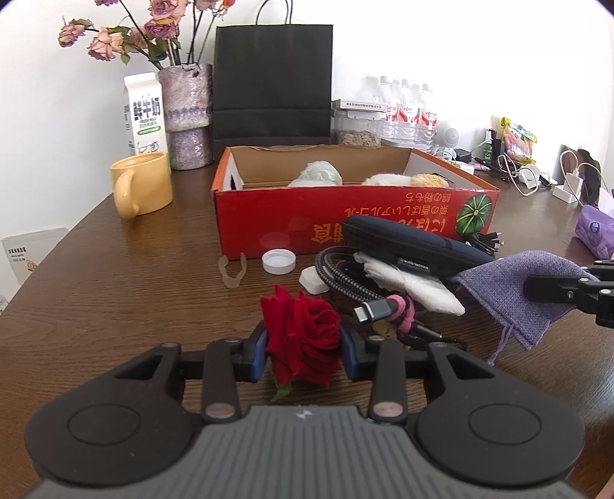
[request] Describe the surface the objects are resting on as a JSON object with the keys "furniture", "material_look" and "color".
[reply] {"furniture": "table", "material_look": "wood grain", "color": "brown"}
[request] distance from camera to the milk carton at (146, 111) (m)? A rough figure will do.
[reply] 0.45 m
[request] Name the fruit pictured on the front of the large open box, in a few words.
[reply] A striped green watermelon
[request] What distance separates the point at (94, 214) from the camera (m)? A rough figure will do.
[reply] 0.37 m
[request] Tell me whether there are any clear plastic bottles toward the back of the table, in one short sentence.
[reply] Yes, there are clear plastic bottles at the back.
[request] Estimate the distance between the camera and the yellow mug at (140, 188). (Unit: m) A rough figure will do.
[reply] 0.34 m
